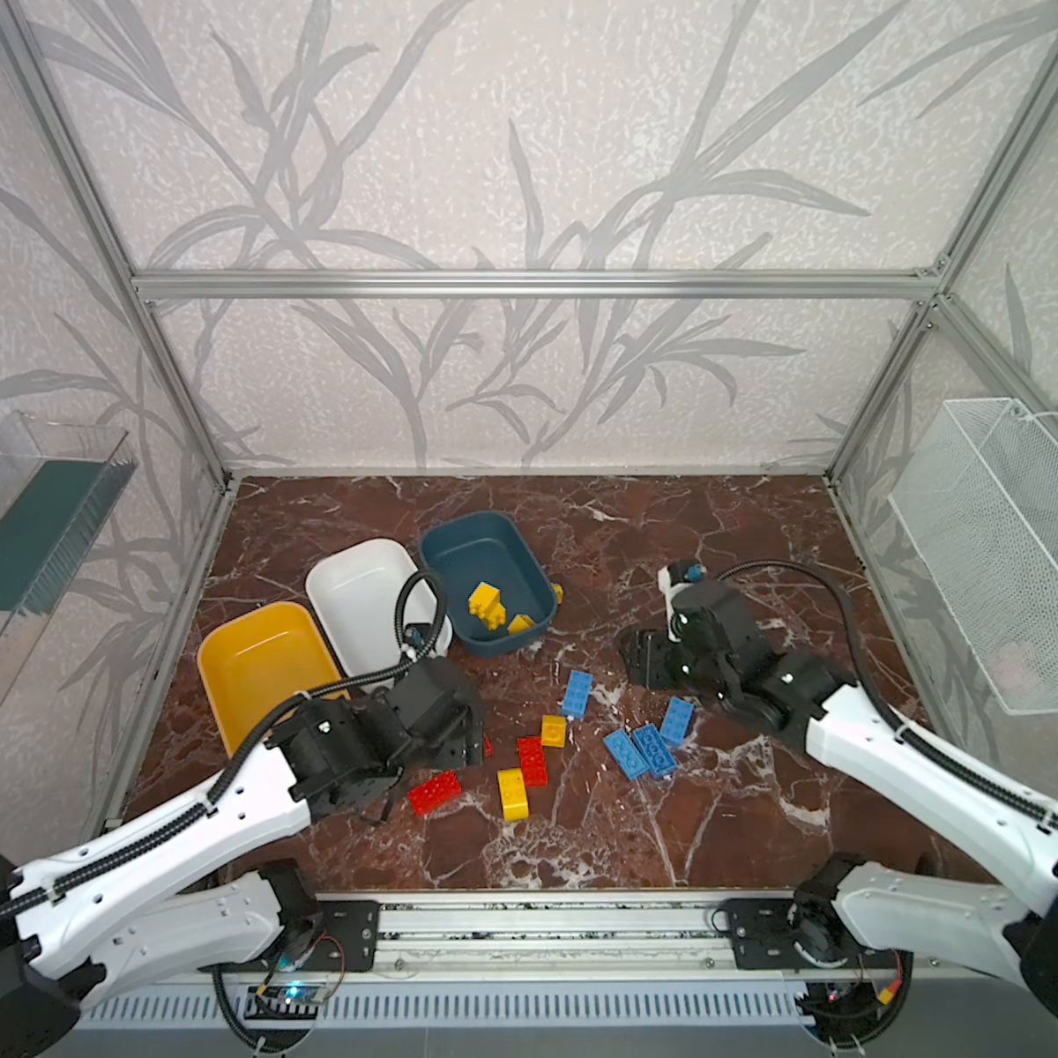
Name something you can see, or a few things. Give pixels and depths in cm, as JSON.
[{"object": "red lego brick", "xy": [443, 788], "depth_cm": 84.3}, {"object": "yellow lego brick", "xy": [512, 786], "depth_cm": 84.3}, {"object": "small yellow lego", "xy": [553, 734], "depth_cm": 89.4}, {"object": "red lego brick", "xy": [534, 760], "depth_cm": 86.3}, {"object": "blue lego brick", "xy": [578, 694], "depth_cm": 93.5}, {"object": "blue lego brick", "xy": [675, 725], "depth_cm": 90.3}]
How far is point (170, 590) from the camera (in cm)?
111.2
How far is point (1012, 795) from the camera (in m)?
0.452
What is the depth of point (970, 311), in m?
0.929
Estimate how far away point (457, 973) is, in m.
0.732
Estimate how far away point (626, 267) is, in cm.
96.7
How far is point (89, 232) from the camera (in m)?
0.873
